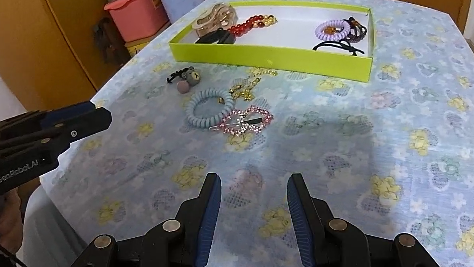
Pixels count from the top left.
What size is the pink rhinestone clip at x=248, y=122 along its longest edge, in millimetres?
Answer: 55 mm.
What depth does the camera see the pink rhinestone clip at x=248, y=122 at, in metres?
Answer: 0.229 m.
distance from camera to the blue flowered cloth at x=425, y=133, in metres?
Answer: 0.179 m.
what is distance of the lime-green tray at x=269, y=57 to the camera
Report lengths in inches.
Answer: 10.5 in.
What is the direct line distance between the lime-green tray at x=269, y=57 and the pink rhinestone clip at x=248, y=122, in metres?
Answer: 0.089 m.
